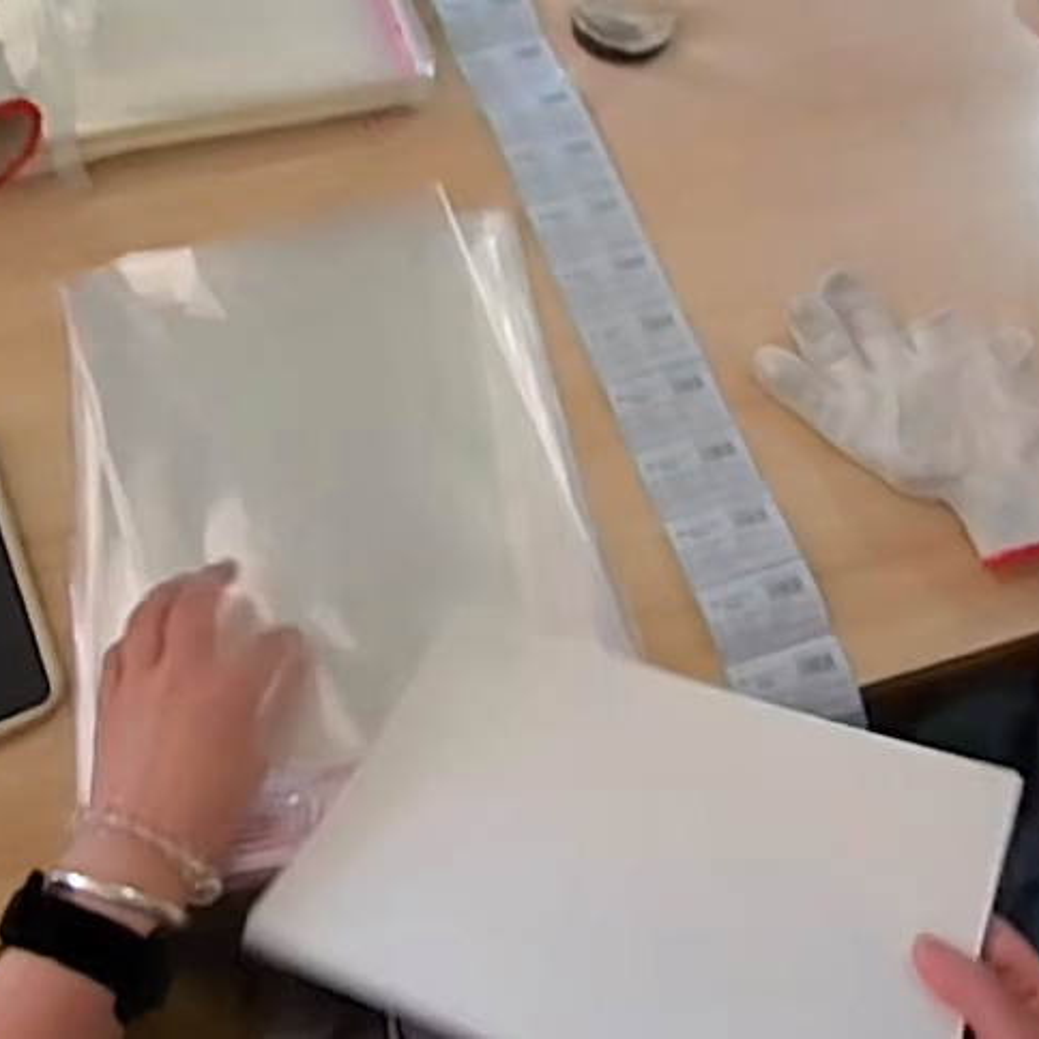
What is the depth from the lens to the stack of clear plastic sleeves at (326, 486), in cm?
61.0
